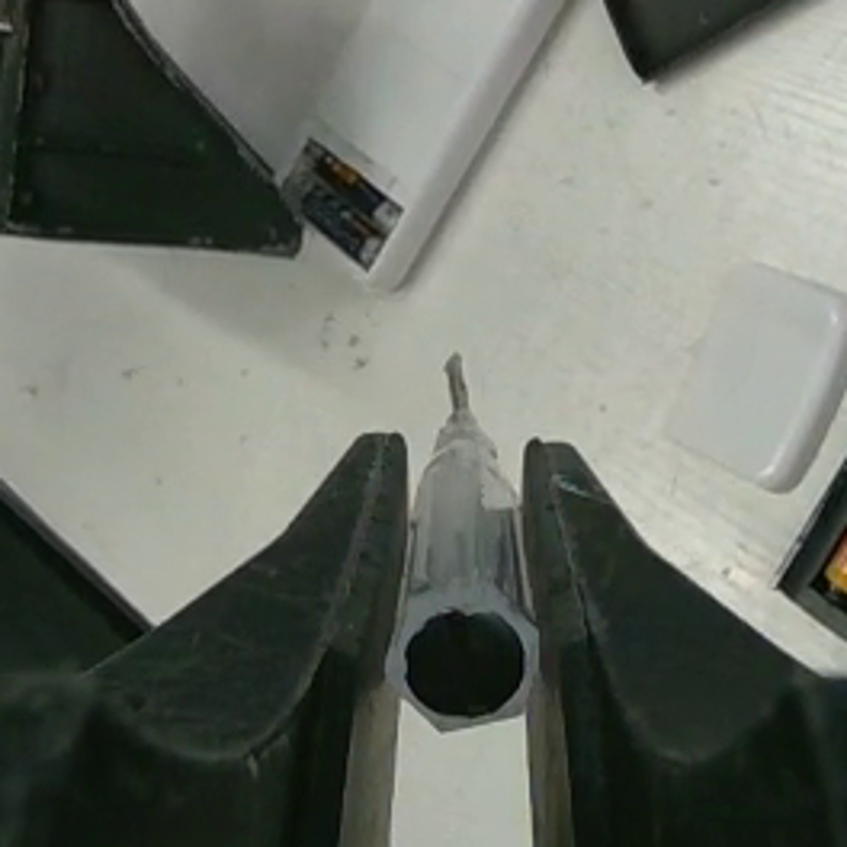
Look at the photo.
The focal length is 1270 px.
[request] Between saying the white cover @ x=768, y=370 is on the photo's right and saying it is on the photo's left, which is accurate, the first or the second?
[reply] the first
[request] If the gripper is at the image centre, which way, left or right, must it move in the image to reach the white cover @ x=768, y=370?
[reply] right
